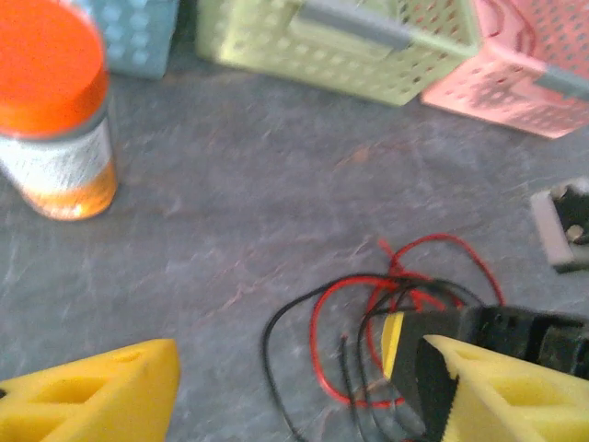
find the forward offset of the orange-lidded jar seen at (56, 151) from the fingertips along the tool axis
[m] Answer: 0.070 metres.
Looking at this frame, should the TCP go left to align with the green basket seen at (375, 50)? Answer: no
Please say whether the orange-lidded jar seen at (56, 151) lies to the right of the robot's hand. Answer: no
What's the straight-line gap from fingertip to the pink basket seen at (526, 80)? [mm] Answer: approx 331 millimetres
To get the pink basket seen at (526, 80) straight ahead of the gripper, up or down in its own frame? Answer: Up.
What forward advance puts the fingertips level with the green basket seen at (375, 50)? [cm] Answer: Roughly 22.1 centimetres.
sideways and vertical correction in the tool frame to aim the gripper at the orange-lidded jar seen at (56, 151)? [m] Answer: Left 0.095 metres, up 0.035 metres.
